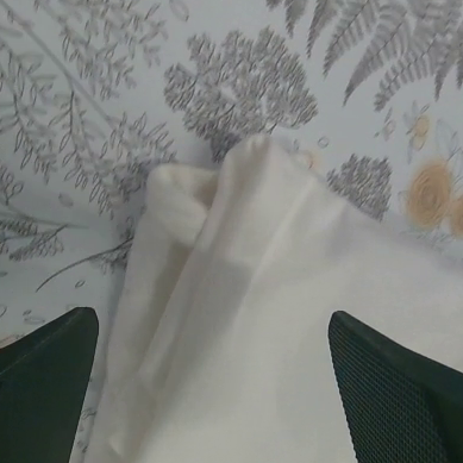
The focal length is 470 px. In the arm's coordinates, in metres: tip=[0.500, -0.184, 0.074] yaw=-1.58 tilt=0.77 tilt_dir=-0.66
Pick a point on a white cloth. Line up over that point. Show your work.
White cloth: at (220, 445)
Going straight down, the gripper lands at: (142, 272)
Gap right in the picture ≈ 0.019 m
Gap up in the picture ≈ -0.071 m
Picture right, in the arm's axes = (cos(yaw), sin(yaw)) = (cos(-1.58), sin(-1.58)) = (-0.009, -1.000)
Picture up, in the arm's axes = (-sin(yaw), cos(yaw)) = (1.000, -0.009)
Move = gap right × picture right + gap up × picture up = 0.019 × (-0.009, -1.000) + (-0.071) × (1.000, -0.009) = (-0.071, -0.018) m
Goal = tip + move = (0.500, -0.184) + (-0.071, -0.018) = (0.429, -0.202) m
Length of the move = √((-0.071)² + (-0.018)²) = 0.073 m
Lined up to begin with (within 0.02 m)? 0.073 ≥ 0.02, so no
